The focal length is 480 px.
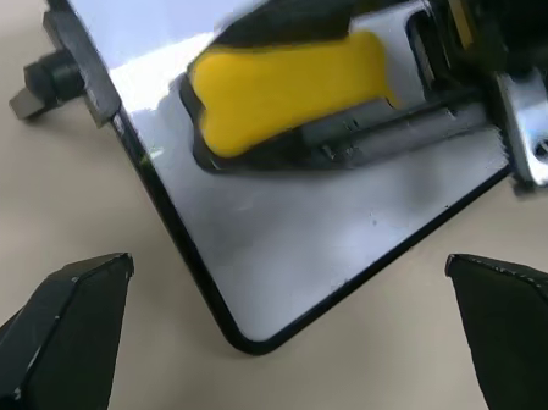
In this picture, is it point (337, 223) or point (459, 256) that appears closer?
point (459, 256)

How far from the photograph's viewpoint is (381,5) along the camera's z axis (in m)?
0.135

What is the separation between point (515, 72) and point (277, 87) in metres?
0.059

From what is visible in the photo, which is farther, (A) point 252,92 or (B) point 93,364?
(A) point 252,92

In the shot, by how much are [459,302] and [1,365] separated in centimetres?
8.5

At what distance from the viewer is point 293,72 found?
0.131 m

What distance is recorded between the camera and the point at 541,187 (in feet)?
0.422

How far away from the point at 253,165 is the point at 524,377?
0.077 m

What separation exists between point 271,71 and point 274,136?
18mm

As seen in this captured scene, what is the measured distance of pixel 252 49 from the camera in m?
0.129

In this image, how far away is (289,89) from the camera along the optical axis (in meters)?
0.130

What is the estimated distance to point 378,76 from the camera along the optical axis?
5.51 inches

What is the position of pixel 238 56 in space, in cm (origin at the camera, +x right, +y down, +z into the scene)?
(-0.9, -3.9, 12.8)

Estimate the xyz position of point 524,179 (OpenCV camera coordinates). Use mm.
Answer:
(66, -6, 129)

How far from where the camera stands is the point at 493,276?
88mm

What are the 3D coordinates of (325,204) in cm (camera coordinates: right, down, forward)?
(1.5, 0.0, 14.4)

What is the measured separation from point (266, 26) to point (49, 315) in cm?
9.1

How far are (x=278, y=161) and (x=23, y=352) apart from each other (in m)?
0.082

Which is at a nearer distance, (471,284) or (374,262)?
(471,284)

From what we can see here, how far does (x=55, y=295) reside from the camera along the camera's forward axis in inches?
2.76

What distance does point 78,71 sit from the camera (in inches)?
4.50
